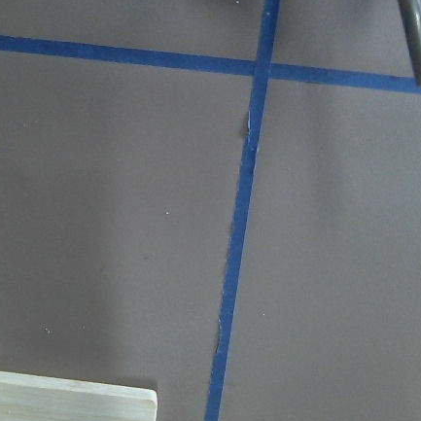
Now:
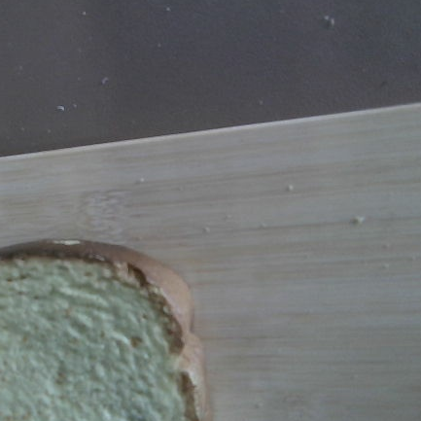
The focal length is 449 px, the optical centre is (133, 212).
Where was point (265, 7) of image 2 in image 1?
[19, 318]
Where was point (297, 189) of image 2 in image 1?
[12, 413]
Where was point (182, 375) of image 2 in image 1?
out of view
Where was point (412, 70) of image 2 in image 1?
[77, 364]
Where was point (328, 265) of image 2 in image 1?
out of view
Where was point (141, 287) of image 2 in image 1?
out of view
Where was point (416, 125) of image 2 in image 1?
[65, 397]
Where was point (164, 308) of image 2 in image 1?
out of view
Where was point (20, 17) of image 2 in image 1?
out of view
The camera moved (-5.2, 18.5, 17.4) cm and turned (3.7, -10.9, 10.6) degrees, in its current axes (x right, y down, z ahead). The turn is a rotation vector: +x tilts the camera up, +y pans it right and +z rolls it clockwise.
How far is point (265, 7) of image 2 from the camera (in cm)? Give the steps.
In image 1: (19, 318)
Lens distortion: small
Without the rotation = (19, 318) rotated by (-3.7, 10.9, -10.6) degrees = (129, 357)
Disparity in y = 357 - 7 = 350 px
Pixels from centre = 357 - 212 = 145 px
Depth = (focal length · move down - pixels from centre · move ahead) / disparity = (449 · 18.5 - 145 · 17.4) / 350 = (8306.5 - 2523) / 350 = 5783.5 / 350 = 16.5 cm
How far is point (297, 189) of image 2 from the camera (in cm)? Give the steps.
In image 1: (12, 413)
Lens distortion: small
Without the rotation = (12, 413) rotated by (-3.7, 10.9, -10.6) degrees = (139, 455)
Disparity in y = 455 - 189 = 266 px
Pixels from centre = 455 - 212 = 243 px
Depth = (focal length · move down - pixels from centre · move ahead) / disparity = (449 · 18.5 - 243 · 17.4) / 266 = (8306.5 - 4228.2) / 266 = 4078.3 / 266 = 15.3 cm
